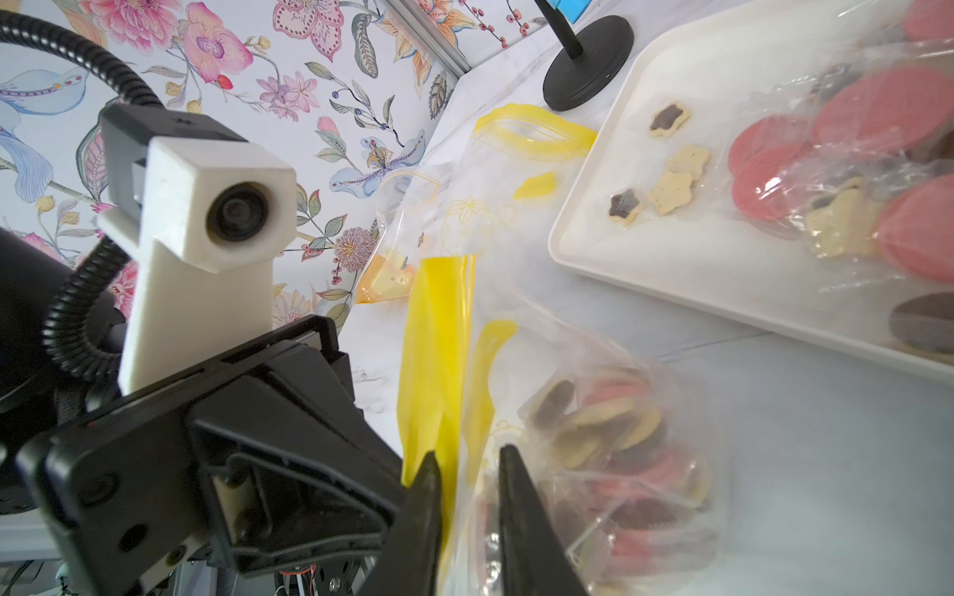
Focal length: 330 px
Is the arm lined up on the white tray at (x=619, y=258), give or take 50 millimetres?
Nope.

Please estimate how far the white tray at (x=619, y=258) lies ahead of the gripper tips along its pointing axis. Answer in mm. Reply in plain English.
About 189 millimetres along the axis.

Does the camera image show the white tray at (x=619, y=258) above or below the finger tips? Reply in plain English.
The white tray at (x=619, y=258) appears above the finger tips in the camera image.

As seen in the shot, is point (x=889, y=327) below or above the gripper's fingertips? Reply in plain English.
Point (x=889, y=327) appears above the gripper's fingertips in the shot.

